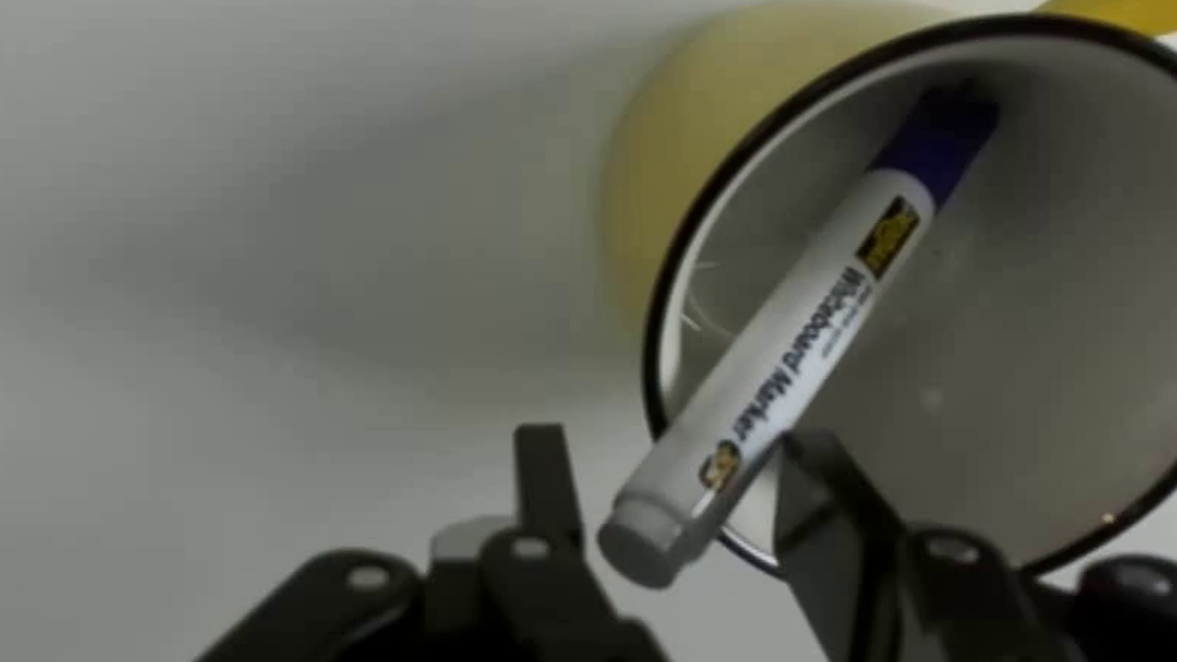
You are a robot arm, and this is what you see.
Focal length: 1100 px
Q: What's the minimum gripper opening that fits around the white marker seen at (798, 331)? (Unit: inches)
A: 0.5 in
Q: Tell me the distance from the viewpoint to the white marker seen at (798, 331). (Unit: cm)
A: 16.6 cm
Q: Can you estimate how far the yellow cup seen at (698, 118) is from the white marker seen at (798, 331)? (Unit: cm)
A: 5.7 cm
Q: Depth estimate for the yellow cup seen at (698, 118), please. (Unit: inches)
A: 8.1 in
